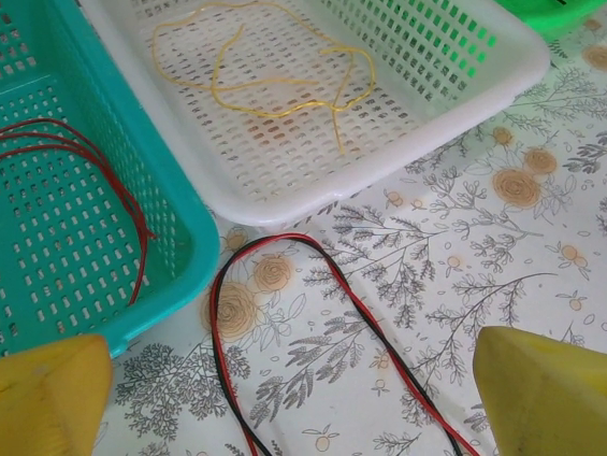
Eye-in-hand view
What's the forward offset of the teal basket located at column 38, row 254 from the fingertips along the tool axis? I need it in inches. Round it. 8 in
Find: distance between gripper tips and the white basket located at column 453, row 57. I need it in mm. 326 mm
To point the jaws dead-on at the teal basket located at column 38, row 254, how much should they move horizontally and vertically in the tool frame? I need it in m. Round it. Left: 0.19 m, then down: 0.10 m
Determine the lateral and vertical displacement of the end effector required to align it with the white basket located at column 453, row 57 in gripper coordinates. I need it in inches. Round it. Right: 5 in, then up: 1 in
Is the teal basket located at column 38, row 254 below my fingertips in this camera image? No
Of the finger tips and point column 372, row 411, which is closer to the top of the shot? The finger tips
